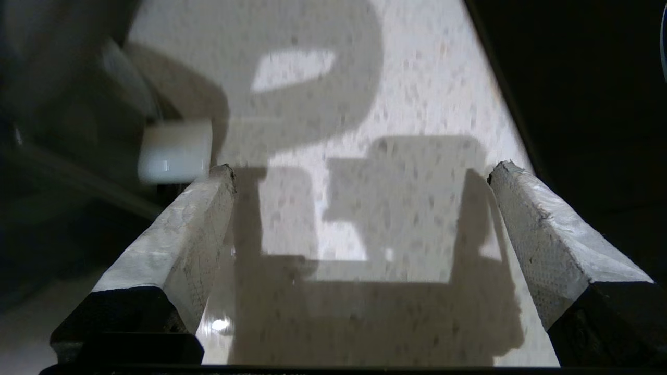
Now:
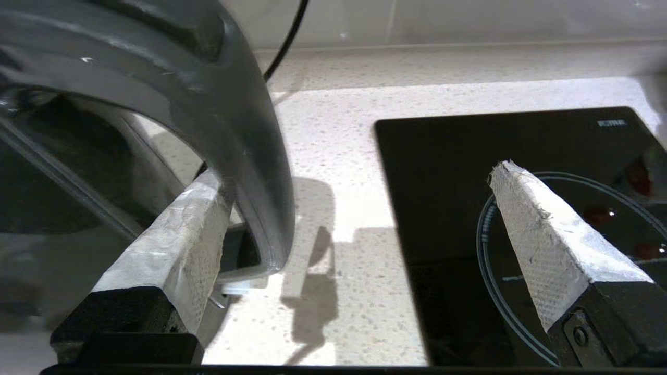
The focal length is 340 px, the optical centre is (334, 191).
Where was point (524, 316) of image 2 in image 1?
out of view
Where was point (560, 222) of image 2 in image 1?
on the gripper
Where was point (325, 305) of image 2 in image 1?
[361, 205]
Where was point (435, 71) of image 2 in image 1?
out of view
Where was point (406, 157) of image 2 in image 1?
out of view
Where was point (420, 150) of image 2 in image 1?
out of view
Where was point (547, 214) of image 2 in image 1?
on the gripper
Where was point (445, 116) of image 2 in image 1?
out of view
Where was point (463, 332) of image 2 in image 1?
[653, 239]
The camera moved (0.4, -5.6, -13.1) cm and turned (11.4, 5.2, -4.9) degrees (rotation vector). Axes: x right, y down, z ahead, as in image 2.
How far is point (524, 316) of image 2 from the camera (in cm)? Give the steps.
In image 1: out of view, so can't triangulate
Depth ~ 26.5 cm
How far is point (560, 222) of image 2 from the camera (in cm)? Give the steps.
In image 1: it moves with the camera, so can't triangulate
Depth ~ 9.2 cm
